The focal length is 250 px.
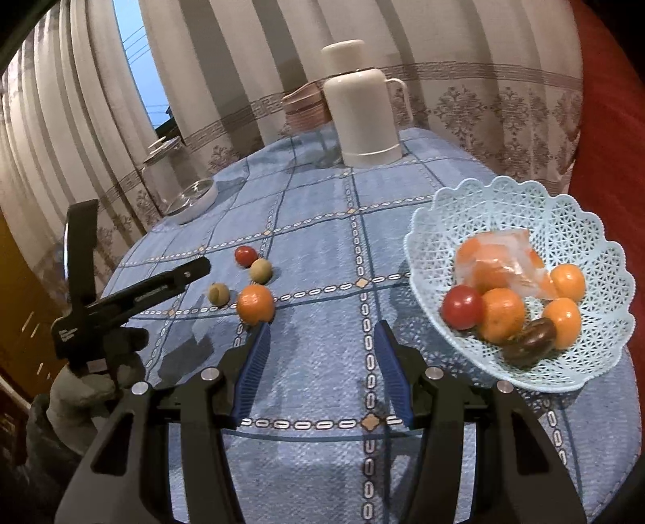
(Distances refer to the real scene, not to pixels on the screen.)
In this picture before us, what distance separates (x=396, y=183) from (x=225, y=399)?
1.166ft

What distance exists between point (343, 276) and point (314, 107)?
334 millimetres

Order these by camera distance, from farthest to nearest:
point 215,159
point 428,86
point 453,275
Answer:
point 215,159
point 428,86
point 453,275

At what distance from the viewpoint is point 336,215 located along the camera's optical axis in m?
0.33

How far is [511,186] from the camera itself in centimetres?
19.3

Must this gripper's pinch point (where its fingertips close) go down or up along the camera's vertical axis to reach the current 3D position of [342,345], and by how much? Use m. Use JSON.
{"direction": "down", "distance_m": 0.029}

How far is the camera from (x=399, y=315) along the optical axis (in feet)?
0.63

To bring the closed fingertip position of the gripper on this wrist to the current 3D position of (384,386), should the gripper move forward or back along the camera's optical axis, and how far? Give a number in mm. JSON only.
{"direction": "forward", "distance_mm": 26}

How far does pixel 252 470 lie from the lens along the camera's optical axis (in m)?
0.12

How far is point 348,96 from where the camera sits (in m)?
0.35

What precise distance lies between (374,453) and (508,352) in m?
0.10

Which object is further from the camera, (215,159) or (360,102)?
(215,159)

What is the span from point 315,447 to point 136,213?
0.87 meters

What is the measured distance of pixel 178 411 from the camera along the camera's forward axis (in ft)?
0.20

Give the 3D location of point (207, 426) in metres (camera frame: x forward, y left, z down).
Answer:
(0.053, 0.031, 0.045)

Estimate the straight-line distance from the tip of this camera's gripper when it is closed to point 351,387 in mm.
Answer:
66

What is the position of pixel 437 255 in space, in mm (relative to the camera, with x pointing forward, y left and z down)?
(198, -103, -8)

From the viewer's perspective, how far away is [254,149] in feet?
2.16

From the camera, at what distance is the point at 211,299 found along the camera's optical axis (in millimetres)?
261

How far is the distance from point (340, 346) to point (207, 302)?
0.18 metres

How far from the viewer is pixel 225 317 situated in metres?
0.26

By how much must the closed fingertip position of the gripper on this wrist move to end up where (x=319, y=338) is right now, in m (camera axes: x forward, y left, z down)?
(0.074, 0.001, 0.026)

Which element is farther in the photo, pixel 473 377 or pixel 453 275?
pixel 453 275

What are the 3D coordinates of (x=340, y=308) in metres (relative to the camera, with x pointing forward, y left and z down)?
(0.219, -0.019, 0.039)

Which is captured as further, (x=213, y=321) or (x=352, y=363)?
(x=213, y=321)

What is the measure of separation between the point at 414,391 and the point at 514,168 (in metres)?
0.82

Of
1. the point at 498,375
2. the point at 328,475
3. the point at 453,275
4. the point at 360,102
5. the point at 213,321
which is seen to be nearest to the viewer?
the point at 498,375
